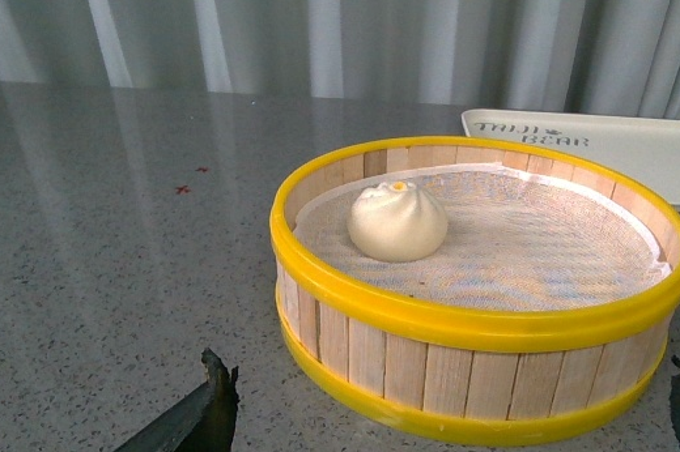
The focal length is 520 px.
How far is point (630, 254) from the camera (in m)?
0.302
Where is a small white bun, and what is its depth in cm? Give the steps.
Pixel: (398, 222)
Edges: (347, 222), (447, 222)
Size in the image = 447 - 347 = 100 px
True size ≈ 5.8 cm
Depth = focal length * true size / size in the image = 520 * 5.8 / 100 = 30.2 cm
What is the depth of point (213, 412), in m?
0.086
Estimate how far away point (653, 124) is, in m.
0.670
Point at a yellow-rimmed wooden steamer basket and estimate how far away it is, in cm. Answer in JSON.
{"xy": [447, 372], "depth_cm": 20.5}
